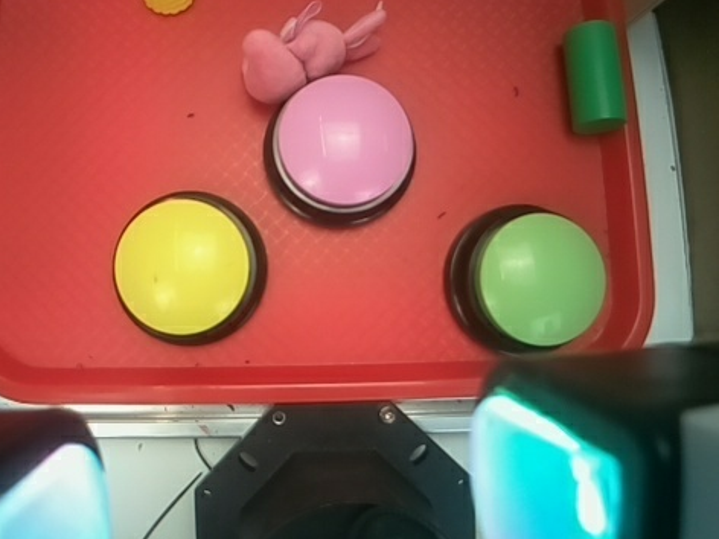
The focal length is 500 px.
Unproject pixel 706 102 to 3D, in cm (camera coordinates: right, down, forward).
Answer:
(22.0, -10.5, 32.4)

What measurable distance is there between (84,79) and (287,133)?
13.5 cm

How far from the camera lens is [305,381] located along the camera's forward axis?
283mm

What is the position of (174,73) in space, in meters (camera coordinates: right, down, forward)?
(-0.111, -0.120, 0.291)

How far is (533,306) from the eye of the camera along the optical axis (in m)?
0.280

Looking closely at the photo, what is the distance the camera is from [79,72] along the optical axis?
283 millimetres

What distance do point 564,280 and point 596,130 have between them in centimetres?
10.8

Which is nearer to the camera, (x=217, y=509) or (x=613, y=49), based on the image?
(x=217, y=509)

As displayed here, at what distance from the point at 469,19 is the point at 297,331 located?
225 mm

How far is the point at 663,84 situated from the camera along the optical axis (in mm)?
347

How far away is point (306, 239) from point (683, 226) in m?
0.247

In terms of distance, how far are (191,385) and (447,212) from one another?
18.1cm

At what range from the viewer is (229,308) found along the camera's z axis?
26.0 centimetres

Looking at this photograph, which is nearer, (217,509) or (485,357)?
(217,509)

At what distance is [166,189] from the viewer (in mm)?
286

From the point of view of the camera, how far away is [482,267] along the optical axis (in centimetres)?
28.0

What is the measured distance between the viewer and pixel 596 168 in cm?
33.0

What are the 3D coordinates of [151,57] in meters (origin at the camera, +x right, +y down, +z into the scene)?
(-0.126, -0.131, 0.289)

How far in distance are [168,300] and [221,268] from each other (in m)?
0.032

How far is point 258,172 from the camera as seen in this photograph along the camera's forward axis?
29.5 cm

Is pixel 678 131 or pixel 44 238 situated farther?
pixel 678 131
